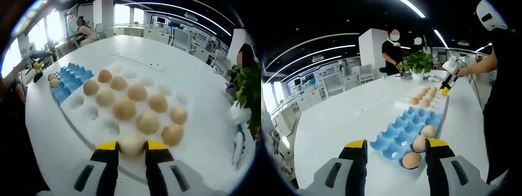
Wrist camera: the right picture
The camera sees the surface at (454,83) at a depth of three hundred sixty-seven millimetres.
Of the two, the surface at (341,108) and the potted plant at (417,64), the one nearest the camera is the surface at (341,108).
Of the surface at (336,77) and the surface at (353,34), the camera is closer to the surface at (336,77).
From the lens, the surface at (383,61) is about three thousand three hundred four millimetres away.
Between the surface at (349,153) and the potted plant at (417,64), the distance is eight hundred fifty-two millimetres.
